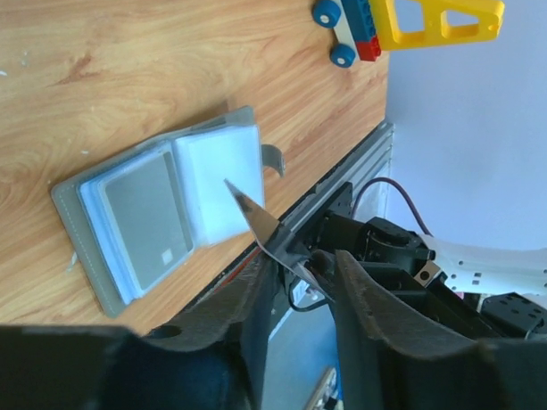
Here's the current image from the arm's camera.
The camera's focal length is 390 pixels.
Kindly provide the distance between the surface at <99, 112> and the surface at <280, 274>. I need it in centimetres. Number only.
29.9
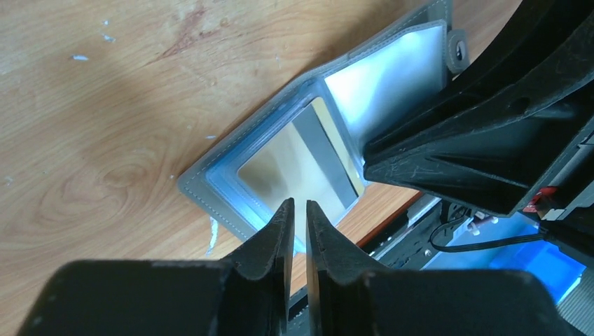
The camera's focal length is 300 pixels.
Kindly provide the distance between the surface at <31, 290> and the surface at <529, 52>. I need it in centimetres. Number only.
23.9
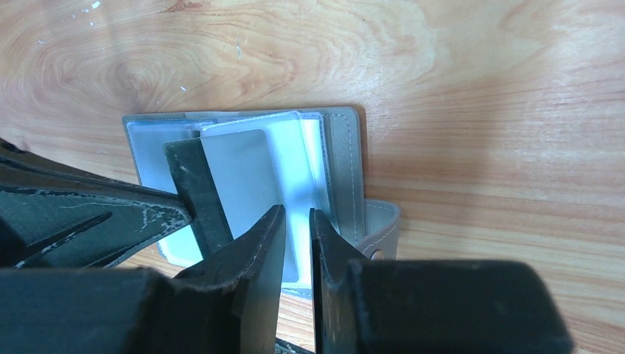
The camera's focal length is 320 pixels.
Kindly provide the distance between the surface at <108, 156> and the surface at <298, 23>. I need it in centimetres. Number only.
18.5
